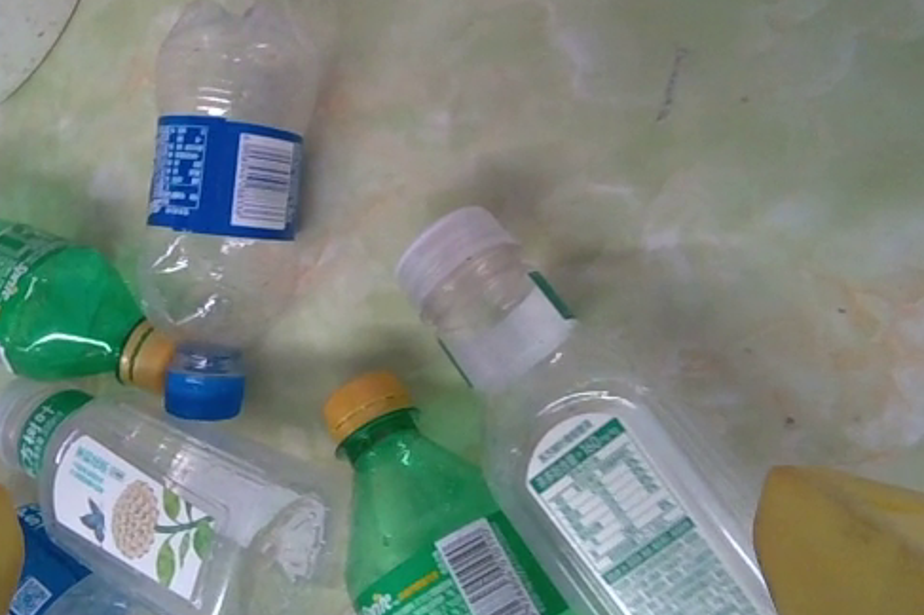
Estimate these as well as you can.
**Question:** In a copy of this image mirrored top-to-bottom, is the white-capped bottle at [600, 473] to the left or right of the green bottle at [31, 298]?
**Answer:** right

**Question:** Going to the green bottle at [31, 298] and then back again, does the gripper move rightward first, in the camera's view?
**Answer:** no

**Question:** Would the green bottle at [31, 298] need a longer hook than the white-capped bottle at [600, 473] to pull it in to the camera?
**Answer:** yes

